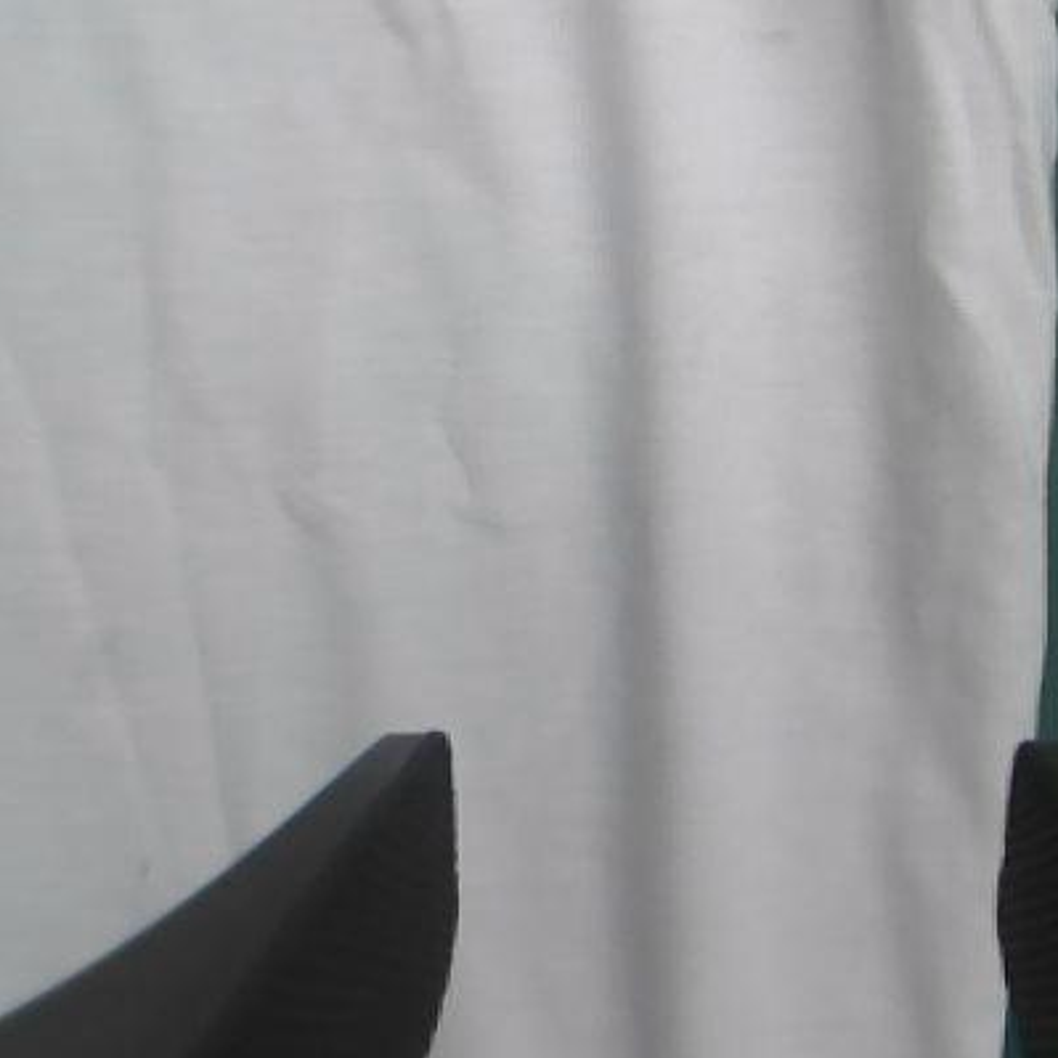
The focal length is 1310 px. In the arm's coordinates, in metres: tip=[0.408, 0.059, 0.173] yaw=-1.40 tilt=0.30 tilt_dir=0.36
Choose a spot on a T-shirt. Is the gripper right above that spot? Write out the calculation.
T-shirt: at (536, 388)
Going straight down, the gripper lands at: (755, 650)
Gap right in the picture ≈ -0.036 m
Gap up in the picture ≈ 0.042 m
Picture right, in the arm's axes = (cos(yaw), sin(yaw)) = (cos(-1.40), sin(-1.40)) = (0.170, -0.985)
Picture up, in the arm's axes = (-sin(yaw), cos(yaw)) = (0.985, 0.170)
Move = gap right * picture right + gap up * picture up = -0.036 * (0.170, -0.985) + 0.042 * (0.985, 0.170) = (0.035, 0.043) m
New position = tip + move = (0.408, 0.059) + (0.035, 0.043) = (0.443, 0.102) m
Length of the move = sqrt(0.035^2 + 0.043^2) = 0.055 m
Lined up (within 0.02 m)? 0.055 >= 0.02, so no
